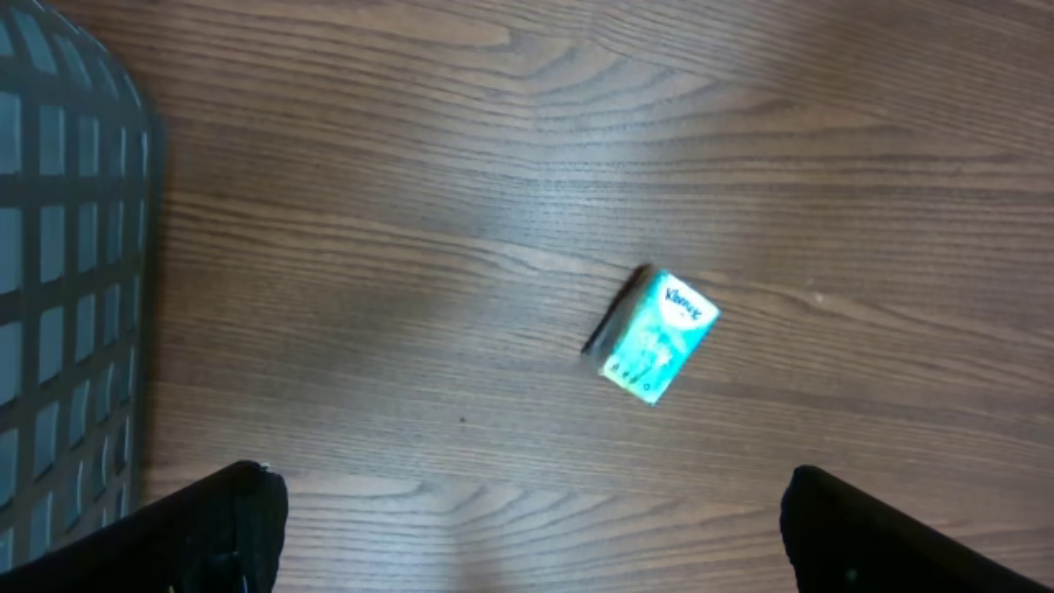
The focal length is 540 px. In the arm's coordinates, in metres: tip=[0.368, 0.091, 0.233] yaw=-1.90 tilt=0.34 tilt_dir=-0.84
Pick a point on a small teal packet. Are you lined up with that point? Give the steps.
Small teal packet: at (661, 320)
Where the gripper would land: (461, 288)
Offset right in the picture ≈ 0.119 m
Offset up in the picture ≈ -0.017 m
Picture right, in the arm's axes = (cos(yaw), sin(yaw)) = (cos(-1.90), sin(-1.90)) = (-0.323, -0.946)
Picture up, in the arm's axes = (-sin(yaw), cos(yaw)) = (0.946, -0.323)
Move = offset right * picture right + offset up * picture up = 0.119 * (-0.323, -0.946) + (-0.017) * (0.946, -0.323) = (-0.055, -0.107) m
Goal = tip + move = (0.368, 0.091) + (-0.055, -0.107) = (0.313, -0.016) m
Distance to move = sqrt((-0.055)^2 + (-0.107)^2) = 0.120 m
Lined up (within 0.02 m)? 0.120 >= 0.02, so no
